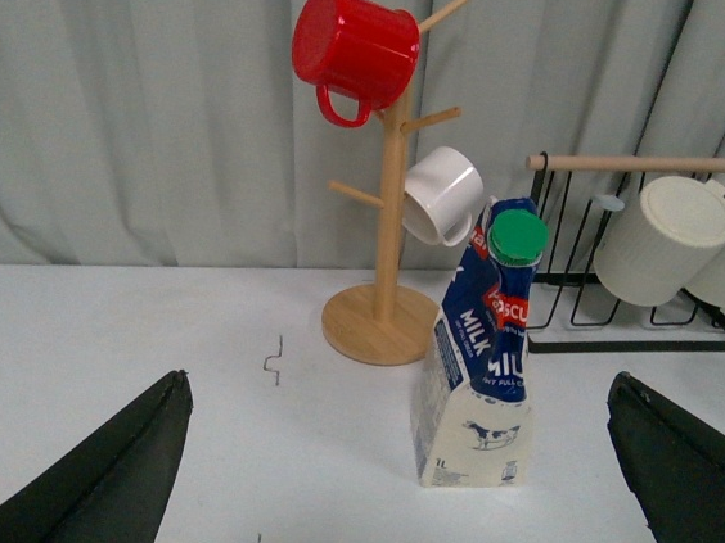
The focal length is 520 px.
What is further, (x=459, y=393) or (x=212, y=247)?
(x=212, y=247)

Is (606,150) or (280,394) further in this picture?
(606,150)

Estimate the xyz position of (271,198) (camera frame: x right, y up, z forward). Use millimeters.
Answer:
(-100, 81, 561)

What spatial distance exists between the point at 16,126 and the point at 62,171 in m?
0.06

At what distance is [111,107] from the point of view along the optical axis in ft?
1.63

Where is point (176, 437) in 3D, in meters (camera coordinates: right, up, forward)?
(-0.034, -0.030, 0.093)

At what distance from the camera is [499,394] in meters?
0.31

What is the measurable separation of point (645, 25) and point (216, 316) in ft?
1.64

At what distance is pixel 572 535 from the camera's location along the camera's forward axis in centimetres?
35.2

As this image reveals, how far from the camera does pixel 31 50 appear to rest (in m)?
0.45

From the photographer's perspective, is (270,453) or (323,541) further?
(270,453)

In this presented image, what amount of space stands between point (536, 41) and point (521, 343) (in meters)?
0.31

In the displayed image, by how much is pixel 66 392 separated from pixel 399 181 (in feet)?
1.15

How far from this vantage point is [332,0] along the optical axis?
344mm

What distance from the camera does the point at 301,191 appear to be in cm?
54.8

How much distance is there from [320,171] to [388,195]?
0.361ft

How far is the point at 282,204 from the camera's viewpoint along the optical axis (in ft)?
1.86

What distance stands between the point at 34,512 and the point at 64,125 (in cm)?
53.0

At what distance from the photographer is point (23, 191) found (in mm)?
552

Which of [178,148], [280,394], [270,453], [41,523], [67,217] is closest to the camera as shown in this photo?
[41,523]

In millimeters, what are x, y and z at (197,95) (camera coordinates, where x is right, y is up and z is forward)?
(-159, 169, 485)

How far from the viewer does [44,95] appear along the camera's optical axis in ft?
1.56

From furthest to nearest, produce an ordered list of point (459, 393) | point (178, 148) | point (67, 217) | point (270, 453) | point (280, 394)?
point (67, 217), point (178, 148), point (280, 394), point (270, 453), point (459, 393)
